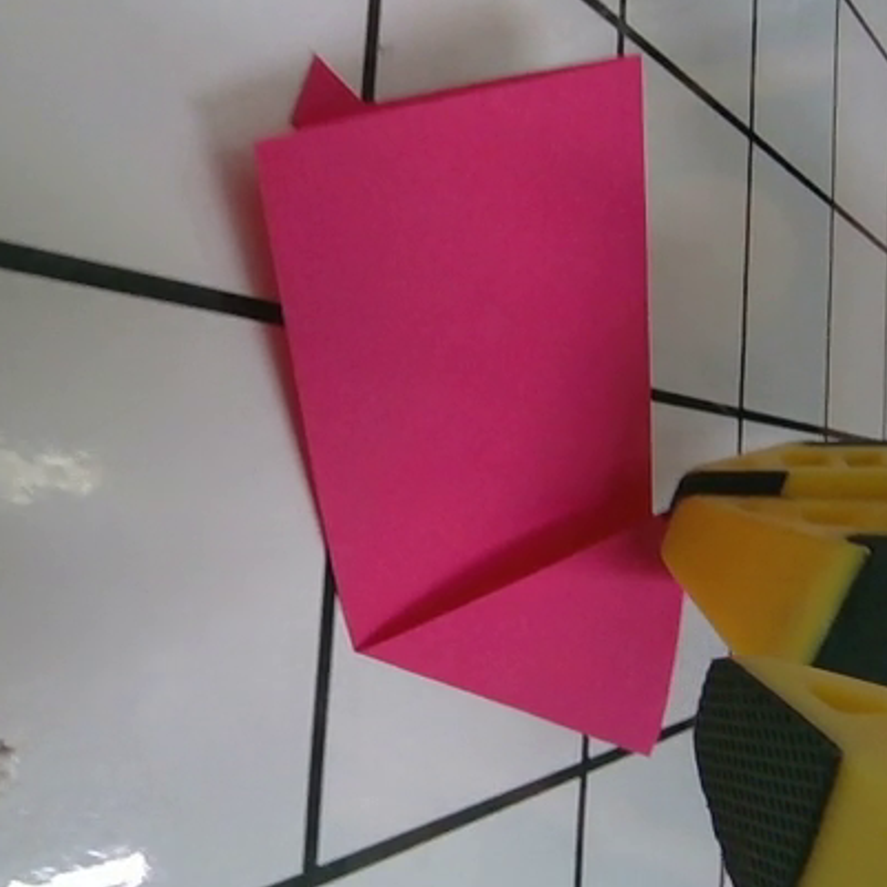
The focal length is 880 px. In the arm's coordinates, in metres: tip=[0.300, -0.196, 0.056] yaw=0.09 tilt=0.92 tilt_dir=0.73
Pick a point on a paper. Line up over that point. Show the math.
Paper: at (454, 233)
Where the gripper would land: (94, 621)
Error right in the image ≈ 0.063 m
Error up in the image ≈ 0.063 m
Image right, in the arm's axes = (cos(yaw), sin(yaw)) = (cos(0.09), sin(0.09)) = (0.996, 0.090)
Image up, in the arm's axes = (-sin(yaw), cos(yaw)) = (-0.090, 0.996)
Move = error right × image right + error up × image up = 0.063 × (0.996, 0.090) + 0.063 × (-0.090, 0.996) = (0.057, 0.068) m
Goal = tip + move = (0.300, -0.196) + (0.057, 0.068) = (0.357, -0.128) m
Distance to move = √(0.057² + 0.068²) = 0.089 m
Already lined up (within 0.02 m)? 0.089 ≥ 0.02, so no
